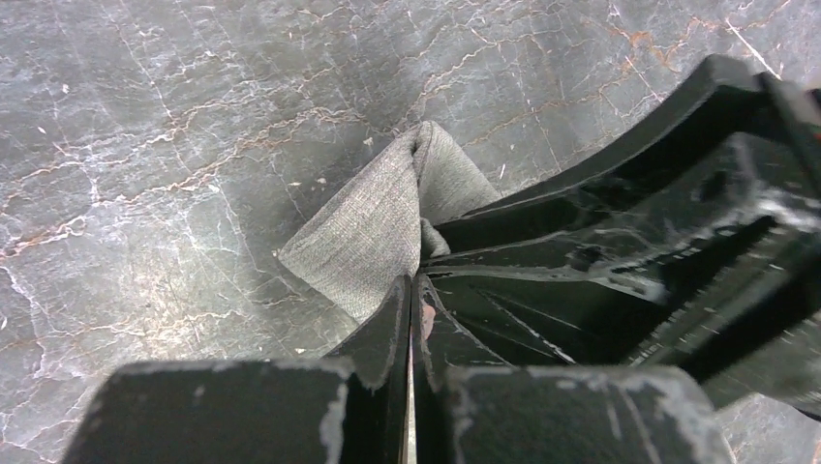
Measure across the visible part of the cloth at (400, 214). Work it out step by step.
Real span: about 7.8 cm
Opposite edges: (320, 291), (465, 154)
Span in pixels = sqrt((465 - 320)^2 + (291 - 154)^2) = 199 px
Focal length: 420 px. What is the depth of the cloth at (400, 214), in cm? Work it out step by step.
Depth = focal length * real span / span in pixels = 420 * 7.8 / 199 = 16.5 cm
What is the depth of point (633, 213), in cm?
10.6
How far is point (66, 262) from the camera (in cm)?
14.3
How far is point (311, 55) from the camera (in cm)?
16.8
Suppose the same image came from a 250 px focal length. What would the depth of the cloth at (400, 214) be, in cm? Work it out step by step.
Depth = focal length * real span / span in pixels = 250 * 7.8 / 199 = 9.8 cm
